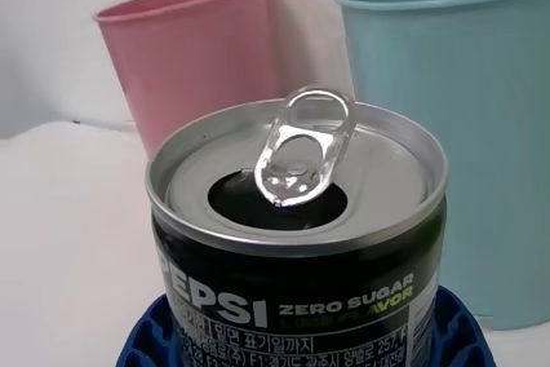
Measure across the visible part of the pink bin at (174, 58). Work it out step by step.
Real size ≈ 14.7 cm
Opposite edges: (121, 84), (268, 27)
Size in the image = √((268 − 121)² + (84 − 27)²) = 158 px
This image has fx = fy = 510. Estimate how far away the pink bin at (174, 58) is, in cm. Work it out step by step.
Distance from the camera = focal length × real size / size in the image = 510 × 14.7 / 158 = 47.4 cm
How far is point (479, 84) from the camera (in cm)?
26.4
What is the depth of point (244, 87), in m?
0.469
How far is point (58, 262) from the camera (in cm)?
51.2
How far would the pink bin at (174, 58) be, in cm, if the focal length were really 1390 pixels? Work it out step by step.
Distance from the camera = focal length × real size / size in the image = 1390 × 14.7 / 158 = 129.3 cm
